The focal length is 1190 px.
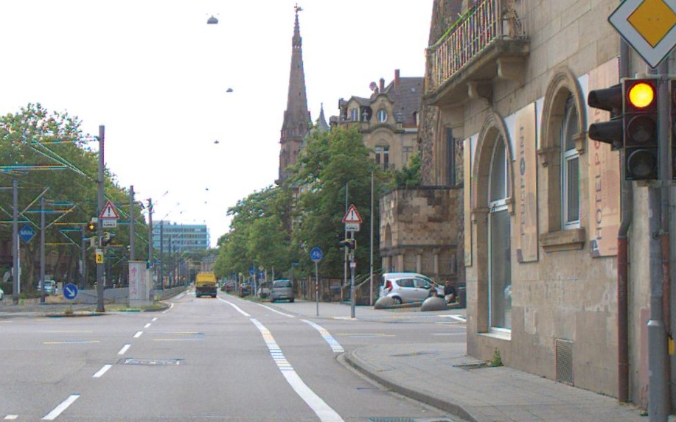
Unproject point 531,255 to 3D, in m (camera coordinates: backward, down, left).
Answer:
(-18.00, 0.63, -2.86)

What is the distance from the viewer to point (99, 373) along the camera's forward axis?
748 inches

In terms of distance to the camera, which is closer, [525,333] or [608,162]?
[608,162]

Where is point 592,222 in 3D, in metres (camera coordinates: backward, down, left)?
(-15.30, 0.15, -3.17)

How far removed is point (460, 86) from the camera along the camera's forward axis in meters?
21.0

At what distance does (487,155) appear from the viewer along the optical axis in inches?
836

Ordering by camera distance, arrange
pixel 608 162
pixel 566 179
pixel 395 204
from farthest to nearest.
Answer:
pixel 395 204, pixel 566 179, pixel 608 162

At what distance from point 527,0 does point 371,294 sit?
2081 inches

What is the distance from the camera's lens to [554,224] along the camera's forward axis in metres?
17.1

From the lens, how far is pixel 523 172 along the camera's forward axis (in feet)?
60.5

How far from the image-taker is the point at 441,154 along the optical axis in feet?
262

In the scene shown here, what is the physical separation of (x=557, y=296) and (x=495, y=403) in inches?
135

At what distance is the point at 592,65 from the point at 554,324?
11.8 feet

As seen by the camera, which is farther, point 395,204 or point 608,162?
point 395,204

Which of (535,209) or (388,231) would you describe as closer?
(535,209)

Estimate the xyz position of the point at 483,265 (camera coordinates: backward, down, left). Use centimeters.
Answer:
(-2143, 93, -256)

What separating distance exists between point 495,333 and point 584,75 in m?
6.44

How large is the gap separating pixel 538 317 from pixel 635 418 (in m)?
4.76

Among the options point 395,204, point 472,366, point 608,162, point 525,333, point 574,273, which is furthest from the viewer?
point 395,204

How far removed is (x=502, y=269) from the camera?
21368mm

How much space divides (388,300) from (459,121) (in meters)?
40.5

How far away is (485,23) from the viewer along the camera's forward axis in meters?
19.0

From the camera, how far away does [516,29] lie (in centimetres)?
1811
